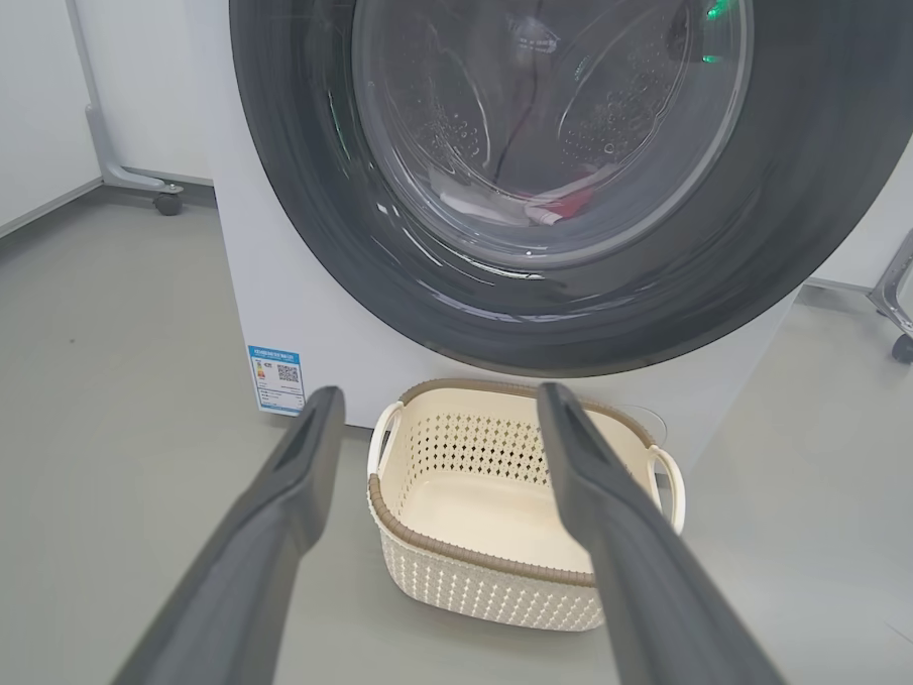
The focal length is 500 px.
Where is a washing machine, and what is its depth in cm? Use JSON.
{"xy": [555, 153], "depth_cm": 47.7}
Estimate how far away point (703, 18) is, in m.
0.37
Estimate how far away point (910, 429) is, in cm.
82.5
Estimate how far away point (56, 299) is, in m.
0.90
